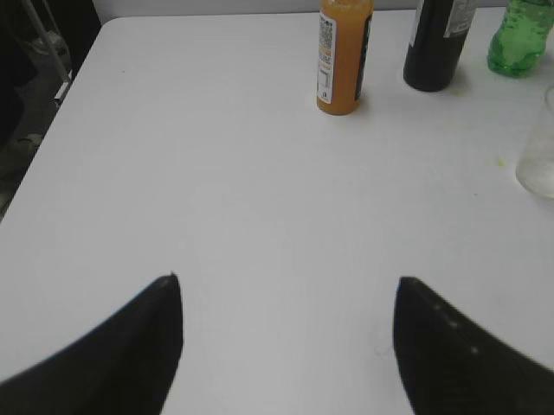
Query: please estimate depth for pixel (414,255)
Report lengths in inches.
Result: The camera is separated from pixel (414,255) by 14.8 inches.
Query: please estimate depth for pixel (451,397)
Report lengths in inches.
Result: The camera is separated from pixel (451,397) by 3.3 inches.
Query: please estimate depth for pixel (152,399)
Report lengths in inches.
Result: The camera is separated from pixel (152,399) by 3.9 inches.
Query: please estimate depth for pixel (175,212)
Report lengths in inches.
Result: The camera is separated from pixel (175,212) by 16.3 inches.
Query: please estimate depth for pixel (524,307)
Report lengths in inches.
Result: The camera is separated from pixel (524,307) by 13.5 inches.
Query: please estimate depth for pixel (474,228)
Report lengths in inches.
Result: The camera is separated from pixel (474,228) by 15.4 inches.
